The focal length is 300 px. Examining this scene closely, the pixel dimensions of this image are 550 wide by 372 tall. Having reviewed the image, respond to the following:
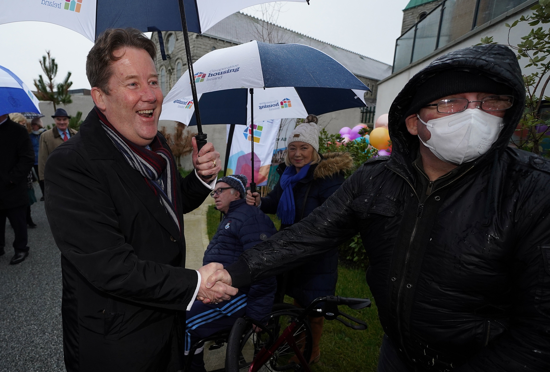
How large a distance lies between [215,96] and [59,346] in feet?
10.1

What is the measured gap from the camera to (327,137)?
7.04 meters

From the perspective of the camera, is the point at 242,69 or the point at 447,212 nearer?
the point at 447,212

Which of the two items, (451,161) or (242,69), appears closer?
(451,161)

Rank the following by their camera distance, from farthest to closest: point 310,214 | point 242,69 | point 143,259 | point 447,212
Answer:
point 242,69 > point 310,214 > point 143,259 > point 447,212

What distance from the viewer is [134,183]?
145cm

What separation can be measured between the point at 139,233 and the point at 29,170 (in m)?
4.06

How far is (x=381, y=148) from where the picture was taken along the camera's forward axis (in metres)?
7.24

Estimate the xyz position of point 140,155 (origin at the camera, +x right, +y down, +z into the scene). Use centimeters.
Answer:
(-68, -15, 153)

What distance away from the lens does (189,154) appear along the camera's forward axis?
12.7 meters

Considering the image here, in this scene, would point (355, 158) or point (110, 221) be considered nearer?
point (110, 221)

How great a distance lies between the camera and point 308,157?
296 cm

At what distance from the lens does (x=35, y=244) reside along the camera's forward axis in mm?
5180

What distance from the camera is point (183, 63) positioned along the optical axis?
19500 millimetres

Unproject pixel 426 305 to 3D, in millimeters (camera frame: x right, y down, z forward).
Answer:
(608, 479, 1219)

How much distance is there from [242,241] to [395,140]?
140 cm

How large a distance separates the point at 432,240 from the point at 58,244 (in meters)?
1.54

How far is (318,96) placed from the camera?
3.52 m

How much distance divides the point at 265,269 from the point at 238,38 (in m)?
21.8

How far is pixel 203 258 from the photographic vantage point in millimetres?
3238

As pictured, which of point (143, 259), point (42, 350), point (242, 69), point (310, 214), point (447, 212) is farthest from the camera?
point (42, 350)

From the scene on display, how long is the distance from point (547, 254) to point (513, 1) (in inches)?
277

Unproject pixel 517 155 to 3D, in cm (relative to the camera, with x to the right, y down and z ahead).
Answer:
(94, -12, 117)
